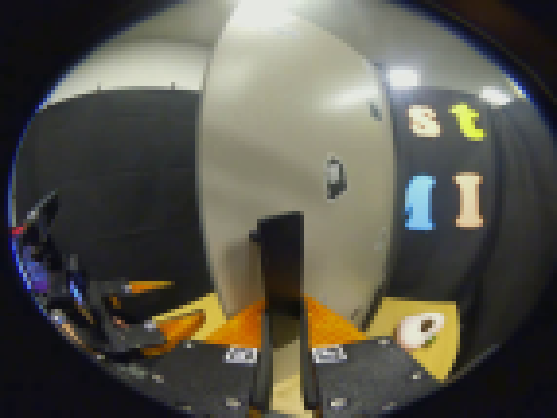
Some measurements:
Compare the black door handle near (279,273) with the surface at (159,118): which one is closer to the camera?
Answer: black door handle near (279,273)
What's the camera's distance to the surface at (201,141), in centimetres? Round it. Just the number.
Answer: 9
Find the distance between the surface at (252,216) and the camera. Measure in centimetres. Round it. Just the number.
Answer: 12
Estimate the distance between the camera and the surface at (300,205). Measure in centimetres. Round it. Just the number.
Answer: 15
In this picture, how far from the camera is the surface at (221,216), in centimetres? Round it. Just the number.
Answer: 11
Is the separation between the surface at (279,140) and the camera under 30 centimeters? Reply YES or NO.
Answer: YES
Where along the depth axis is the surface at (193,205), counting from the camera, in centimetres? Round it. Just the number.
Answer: 86
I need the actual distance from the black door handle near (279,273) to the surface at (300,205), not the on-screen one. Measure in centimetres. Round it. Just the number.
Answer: 6
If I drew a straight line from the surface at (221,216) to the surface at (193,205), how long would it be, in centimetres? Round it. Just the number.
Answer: 84
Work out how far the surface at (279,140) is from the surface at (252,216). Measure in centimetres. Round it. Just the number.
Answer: 7
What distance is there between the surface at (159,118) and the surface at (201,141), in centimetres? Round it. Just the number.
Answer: 95
